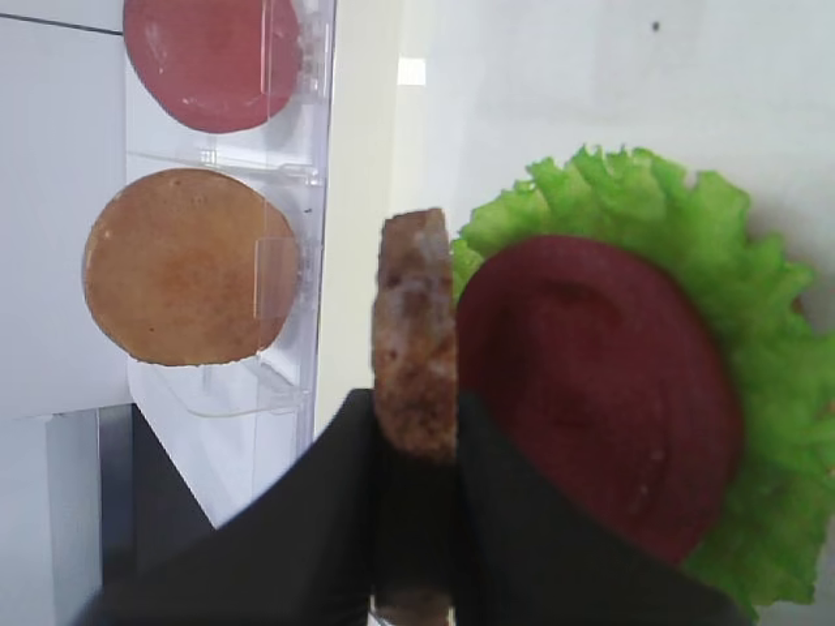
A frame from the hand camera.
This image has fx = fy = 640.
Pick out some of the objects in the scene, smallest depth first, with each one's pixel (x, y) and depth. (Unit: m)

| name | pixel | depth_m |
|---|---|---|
| brown round patty | [414, 354] | 0.102 |
| green lettuce leaf | [769, 537] | 0.122 |
| dark red round slice | [591, 360] | 0.143 |
| dark red round slice | [213, 65] | 0.292 |
| brown round patty | [183, 266] | 0.295 |
| clear plastic container | [283, 158] | 0.342 |

